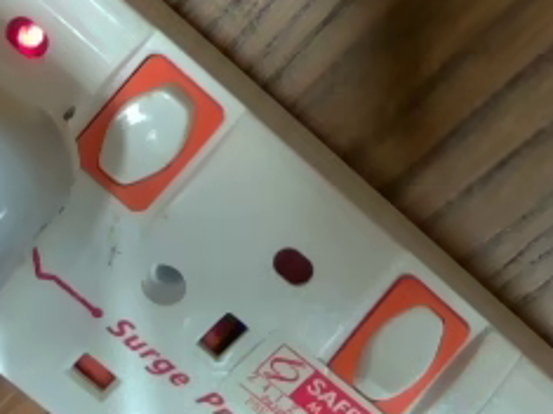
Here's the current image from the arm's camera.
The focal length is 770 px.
### What's the distance to the spot at pixel (495, 325) from the camera position in cm? Round it.
13

### Work out how far the spot at pixel (121, 332) is from the camera's viewpoint. [cm] Round it.
13

### 10 centimetres — is the spot at pixel (443, 257) closer than that to the camera?
no

### Estimate how far from the lens the spot at pixel (436, 243) is. [cm] Round it.
14

### What is the distance between the camera and the spot at pixel (380, 325) in cm? Round it.
13

### Does the gap between the lens and the spot at pixel (488, 396) exceed 28 centimetres?
no

